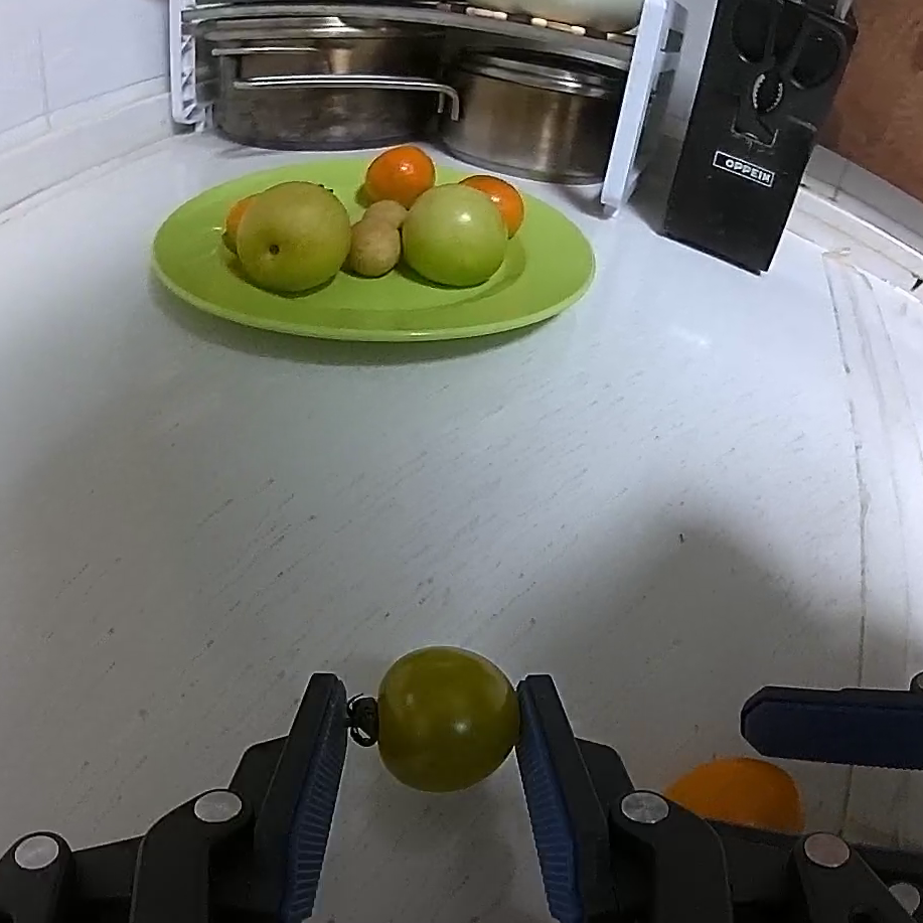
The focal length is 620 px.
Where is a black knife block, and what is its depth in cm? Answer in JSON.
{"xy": [736, 103], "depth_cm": 28.7}
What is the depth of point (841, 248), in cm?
43.7
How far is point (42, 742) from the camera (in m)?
0.128
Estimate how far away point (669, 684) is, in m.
0.158
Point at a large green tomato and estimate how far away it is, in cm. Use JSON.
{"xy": [450, 721], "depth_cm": 10.5}
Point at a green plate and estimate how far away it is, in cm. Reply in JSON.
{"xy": [546, 271], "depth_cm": 27.4}
